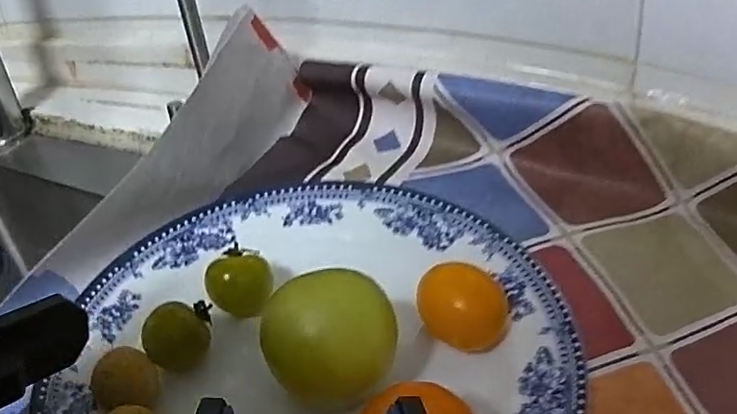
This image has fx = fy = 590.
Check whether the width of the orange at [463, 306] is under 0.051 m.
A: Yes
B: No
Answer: A
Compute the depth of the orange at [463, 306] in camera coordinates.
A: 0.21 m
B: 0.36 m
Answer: A
